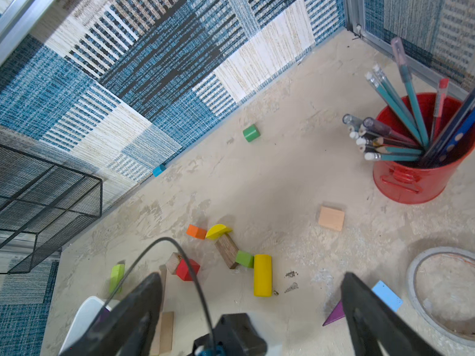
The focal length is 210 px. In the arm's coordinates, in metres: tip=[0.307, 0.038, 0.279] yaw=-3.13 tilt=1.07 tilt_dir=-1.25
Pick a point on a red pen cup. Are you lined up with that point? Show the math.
Red pen cup: at (411, 185)
Spot straight below the gripper: (342, 297)
Error right in the image: about 0.109 m
Error up in the image: about 0.107 m
Image right, in the arm's axes = (cos(yaw), sin(yaw)) = (cos(-3.13), sin(-3.13)) = (-1.000, -0.012)
Image up, in the arm's axes = (-sin(yaw), cos(yaw)) = (0.012, -1.000)
Move = error right * image right + error up * image up = 0.109 * (-1.000, -0.012) + 0.107 * (0.012, -1.000) = (-0.108, -0.108) m
Goal = tip + move = (0.307, 0.038) + (-0.108, -0.108) = (0.199, -0.070) m
Distance to move = sqrt((-0.108)^2 + (-0.108)^2) = 0.153 m
Lined up (within 0.02 m)? 0.153 >= 0.02, so no
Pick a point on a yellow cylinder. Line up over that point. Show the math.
Yellow cylinder: at (262, 262)
Spot straight below the gripper: (342, 297)
Error right in the image: about -0.112 m
Error up in the image: about 0.046 m
Image right, in the arm's axes = (cos(yaw), sin(yaw)) = (cos(-3.13), sin(-3.13)) = (-1.000, -0.012)
Image up, in the arm's axes = (-sin(yaw), cos(yaw)) = (0.012, -1.000)
Move = error right * image right + error up * image up = -0.112 * (-1.000, -0.012) + 0.046 * (0.012, -1.000) = (0.113, -0.045) m
Goal = tip + move = (0.307, 0.038) + (0.113, -0.045) = (0.420, -0.007) m
Distance to move = sqrt(0.113^2 + (-0.045)^2) = 0.122 m
Lined up before moving (within 0.02 m)? 0.122 >= 0.02, so no
